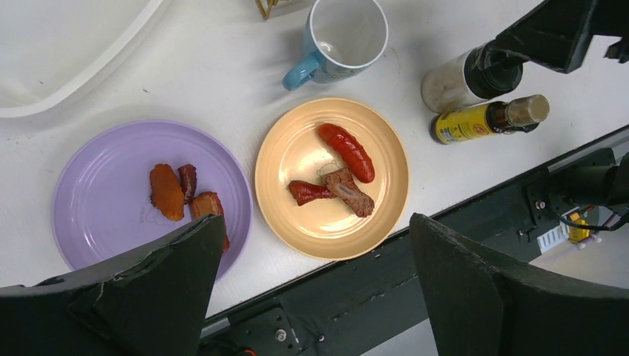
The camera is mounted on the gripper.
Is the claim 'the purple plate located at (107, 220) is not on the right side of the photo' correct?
yes
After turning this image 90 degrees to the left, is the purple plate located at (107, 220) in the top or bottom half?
bottom
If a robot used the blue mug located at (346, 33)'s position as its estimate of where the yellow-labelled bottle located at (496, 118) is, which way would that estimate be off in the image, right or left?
left
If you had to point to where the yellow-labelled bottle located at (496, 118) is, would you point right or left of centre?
right
